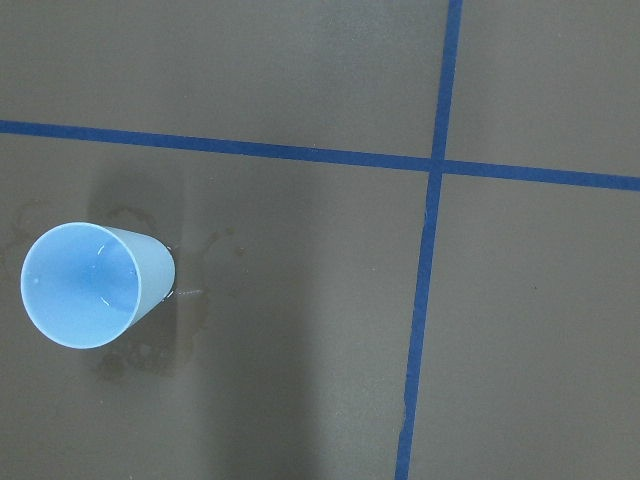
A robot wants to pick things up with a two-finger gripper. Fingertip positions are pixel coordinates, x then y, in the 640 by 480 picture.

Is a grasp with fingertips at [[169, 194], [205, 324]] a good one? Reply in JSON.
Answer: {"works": false, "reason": "misses"}

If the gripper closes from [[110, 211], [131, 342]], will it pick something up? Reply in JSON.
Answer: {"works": true}

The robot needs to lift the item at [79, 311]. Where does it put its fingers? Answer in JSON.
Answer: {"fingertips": [[86, 215], [121, 343]]}

